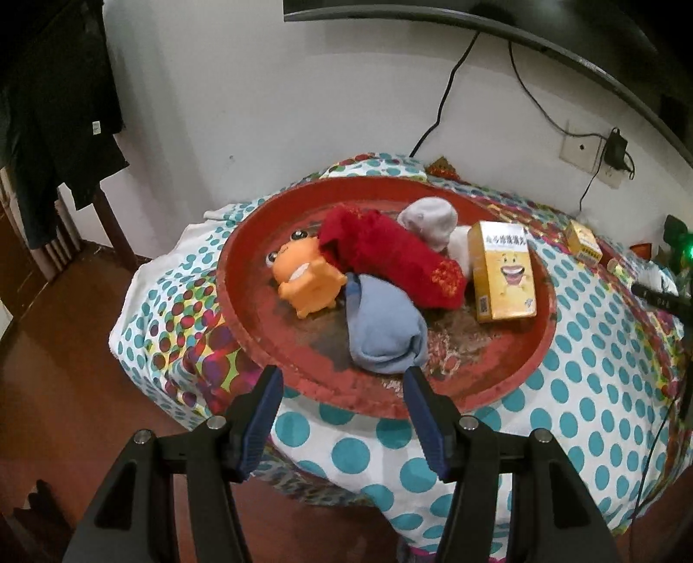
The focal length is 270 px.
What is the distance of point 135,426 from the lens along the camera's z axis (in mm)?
684

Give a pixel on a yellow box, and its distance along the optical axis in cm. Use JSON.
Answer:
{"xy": [504, 270], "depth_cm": 19.5}

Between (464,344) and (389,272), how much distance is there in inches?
3.46

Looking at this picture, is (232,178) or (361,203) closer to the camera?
(361,203)

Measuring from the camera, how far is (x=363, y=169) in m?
0.393

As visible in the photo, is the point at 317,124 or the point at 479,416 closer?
the point at 479,416

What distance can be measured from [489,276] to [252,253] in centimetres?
23.3

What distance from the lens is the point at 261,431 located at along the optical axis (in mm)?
81

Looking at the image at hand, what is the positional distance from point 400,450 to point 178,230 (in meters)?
1.039

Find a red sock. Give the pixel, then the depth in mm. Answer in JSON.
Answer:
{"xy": [390, 256], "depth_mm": 196}

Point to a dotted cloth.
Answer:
(607,368)

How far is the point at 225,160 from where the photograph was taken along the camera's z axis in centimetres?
59.0

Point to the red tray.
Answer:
[259,346]

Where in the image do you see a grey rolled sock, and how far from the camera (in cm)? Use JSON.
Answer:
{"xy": [428, 218], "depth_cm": 19.1}

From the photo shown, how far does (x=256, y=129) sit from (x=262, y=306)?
1.653ft

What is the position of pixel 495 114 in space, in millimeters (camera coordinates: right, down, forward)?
(275, -331, 332)

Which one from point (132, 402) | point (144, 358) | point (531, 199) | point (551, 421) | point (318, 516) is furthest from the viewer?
point (132, 402)

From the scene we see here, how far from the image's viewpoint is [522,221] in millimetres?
355

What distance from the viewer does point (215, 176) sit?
63.7cm

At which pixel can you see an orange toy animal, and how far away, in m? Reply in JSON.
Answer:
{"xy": [307, 277], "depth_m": 0.192}

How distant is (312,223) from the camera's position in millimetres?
324

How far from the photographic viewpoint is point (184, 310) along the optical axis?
0.361 metres

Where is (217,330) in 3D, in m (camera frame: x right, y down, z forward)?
(-0.109, 0.028, 0.213)
